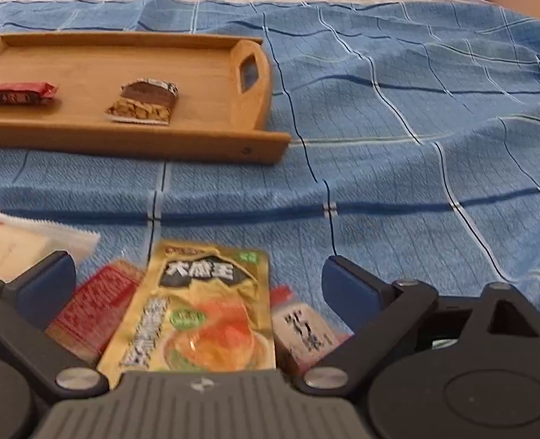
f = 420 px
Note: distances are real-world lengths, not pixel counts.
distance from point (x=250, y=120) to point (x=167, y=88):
0.09 m
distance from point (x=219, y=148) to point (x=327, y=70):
0.22 m
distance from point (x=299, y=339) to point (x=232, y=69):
0.33 m
